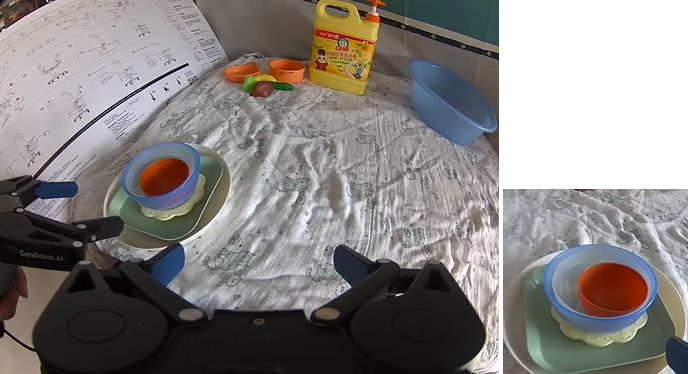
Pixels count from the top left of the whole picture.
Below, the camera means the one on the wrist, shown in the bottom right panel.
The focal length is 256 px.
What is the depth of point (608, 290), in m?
0.247
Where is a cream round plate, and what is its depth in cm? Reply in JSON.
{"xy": [511, 329], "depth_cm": 23.4}
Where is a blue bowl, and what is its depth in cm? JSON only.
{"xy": [566, 302], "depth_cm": 21.9}
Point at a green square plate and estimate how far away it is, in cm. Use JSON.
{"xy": [546, 346], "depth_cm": 23.0}
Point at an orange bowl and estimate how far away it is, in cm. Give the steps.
Pixel: (612, 288)
Endpoints: (577, 289), (647, 289)
Size in pixels = 647 - 577 = 70 px
Physical size: about 6.6 cm
Distance = focal length * physical size / size in pixels = 256 * 6.6 / 70 = 24.1 cm
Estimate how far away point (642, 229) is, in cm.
38.4
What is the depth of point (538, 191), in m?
0.478
